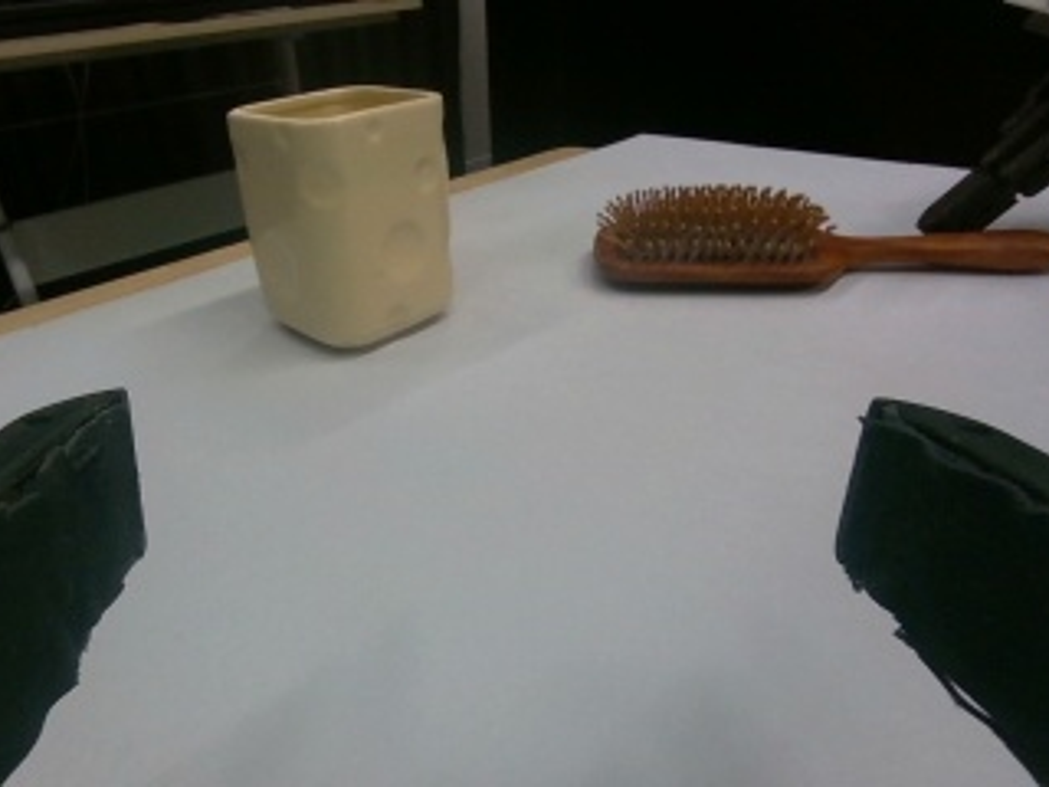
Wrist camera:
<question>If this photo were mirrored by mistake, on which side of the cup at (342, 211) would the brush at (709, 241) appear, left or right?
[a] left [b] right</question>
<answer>[a]</answer>
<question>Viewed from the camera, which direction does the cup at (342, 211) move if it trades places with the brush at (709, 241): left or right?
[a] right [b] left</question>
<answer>[a]</answer>
